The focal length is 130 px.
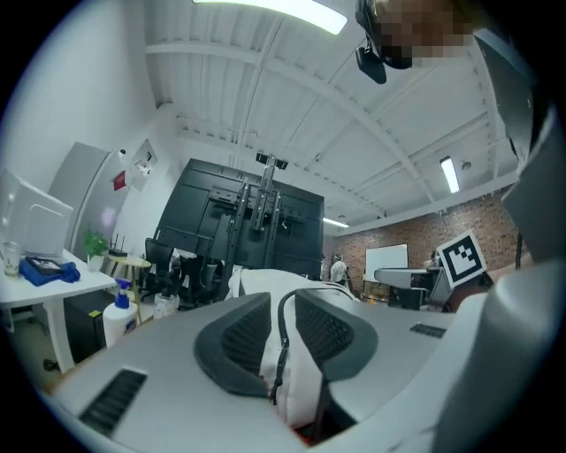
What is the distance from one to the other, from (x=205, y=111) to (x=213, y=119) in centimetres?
18.9

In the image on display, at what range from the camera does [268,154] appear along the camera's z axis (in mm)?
2456

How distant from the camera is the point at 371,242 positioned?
3.952 metres

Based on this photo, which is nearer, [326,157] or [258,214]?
[258,214]

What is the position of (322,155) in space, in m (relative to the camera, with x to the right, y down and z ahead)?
(0.744, -1.278, 2.280)

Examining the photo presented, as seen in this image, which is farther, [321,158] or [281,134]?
[321,158]

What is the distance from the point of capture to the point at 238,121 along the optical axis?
179.1 centimetres

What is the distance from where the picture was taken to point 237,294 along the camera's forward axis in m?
0.203

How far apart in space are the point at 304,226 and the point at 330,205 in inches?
134.51

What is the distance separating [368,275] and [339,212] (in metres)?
2.242

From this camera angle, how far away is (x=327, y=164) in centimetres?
246.9

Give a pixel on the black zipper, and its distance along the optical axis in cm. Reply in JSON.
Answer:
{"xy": [281, 333], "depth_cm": 16.5}

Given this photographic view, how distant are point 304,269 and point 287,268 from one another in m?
0.132

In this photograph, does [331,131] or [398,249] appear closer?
[331,131]

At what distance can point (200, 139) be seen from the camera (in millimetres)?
1996

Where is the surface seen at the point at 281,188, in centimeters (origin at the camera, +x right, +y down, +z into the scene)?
(-0.6, -30.3, 110.7)

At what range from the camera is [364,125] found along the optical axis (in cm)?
137.0

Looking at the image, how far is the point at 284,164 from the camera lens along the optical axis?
1084mm
